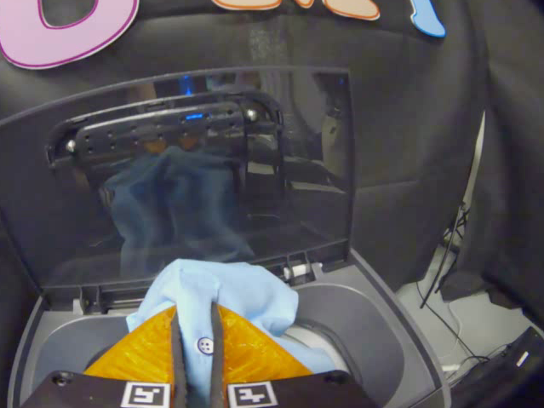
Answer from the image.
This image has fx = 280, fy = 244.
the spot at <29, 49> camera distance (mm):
242
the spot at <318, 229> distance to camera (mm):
287
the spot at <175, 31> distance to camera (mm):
316
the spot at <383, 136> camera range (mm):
522
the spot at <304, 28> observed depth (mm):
372
